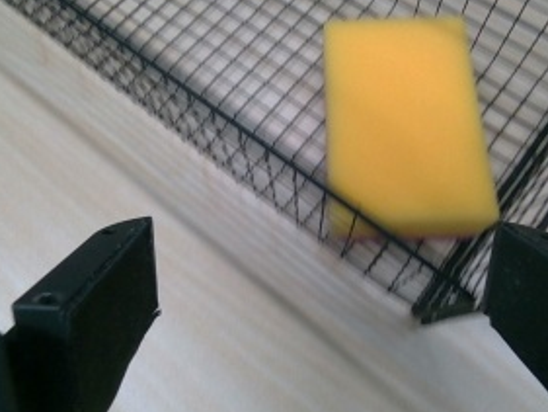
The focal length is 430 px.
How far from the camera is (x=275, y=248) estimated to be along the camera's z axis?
210 mm

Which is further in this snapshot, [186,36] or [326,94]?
[186,36]

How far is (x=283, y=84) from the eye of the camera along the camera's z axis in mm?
239

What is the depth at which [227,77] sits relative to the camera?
0.243 metres

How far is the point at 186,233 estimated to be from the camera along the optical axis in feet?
0.710

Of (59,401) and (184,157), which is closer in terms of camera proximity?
(59,401)

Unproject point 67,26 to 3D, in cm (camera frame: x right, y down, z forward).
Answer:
(-12.8, -11.1, 26.3)

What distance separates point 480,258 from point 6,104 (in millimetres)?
273

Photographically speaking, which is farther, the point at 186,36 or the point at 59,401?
the point at 186,36

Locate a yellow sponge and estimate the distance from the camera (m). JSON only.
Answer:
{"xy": [410, 127], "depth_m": 0.187}

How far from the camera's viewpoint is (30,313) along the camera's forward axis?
2.32 inches

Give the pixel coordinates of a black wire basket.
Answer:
(158, 67)

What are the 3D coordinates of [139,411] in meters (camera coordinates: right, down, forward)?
(-0.061, 0.092, 0.190)

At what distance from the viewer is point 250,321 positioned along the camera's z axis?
0.200m

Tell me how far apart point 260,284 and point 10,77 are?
199mm

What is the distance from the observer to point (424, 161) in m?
0.182

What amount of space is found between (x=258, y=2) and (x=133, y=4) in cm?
7.9

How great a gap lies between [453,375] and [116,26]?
10.46 inches

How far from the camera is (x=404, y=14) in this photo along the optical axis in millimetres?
247
